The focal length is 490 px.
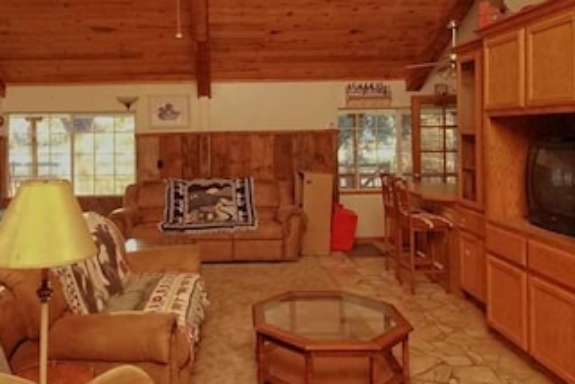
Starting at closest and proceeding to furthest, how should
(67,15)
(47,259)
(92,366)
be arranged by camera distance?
(47,259)
(92,366)
(67,15)

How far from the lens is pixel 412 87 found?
6.67 meters

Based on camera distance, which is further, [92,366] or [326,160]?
[326,160]

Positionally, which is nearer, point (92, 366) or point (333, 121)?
point (92, 366)

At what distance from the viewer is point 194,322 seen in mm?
3217

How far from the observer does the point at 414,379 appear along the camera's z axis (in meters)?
3.15

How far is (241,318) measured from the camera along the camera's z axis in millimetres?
4121

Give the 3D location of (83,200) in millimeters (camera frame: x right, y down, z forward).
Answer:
(-2852, 83, 6839)

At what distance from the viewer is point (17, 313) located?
7.99 ft

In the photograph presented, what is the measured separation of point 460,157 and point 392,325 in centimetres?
202

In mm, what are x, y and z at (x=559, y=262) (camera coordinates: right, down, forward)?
(1504, 371, 2902)

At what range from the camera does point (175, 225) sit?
5961mm

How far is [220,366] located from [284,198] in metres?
3.30

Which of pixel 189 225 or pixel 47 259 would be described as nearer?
pixel 47 259

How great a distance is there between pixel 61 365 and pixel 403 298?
2.97 meters

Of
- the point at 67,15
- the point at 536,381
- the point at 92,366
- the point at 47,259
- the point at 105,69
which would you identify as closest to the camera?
the point at 47,259

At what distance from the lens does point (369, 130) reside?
6.89 metres

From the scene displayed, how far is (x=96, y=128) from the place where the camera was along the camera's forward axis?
6852 millimetres

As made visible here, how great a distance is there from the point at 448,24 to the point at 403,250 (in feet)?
8.65

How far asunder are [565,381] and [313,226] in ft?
11.6

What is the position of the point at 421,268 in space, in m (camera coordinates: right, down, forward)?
(1.29, 0.70, 5.02)

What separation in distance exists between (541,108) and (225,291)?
314 centimetres

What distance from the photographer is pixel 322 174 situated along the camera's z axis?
6.24m
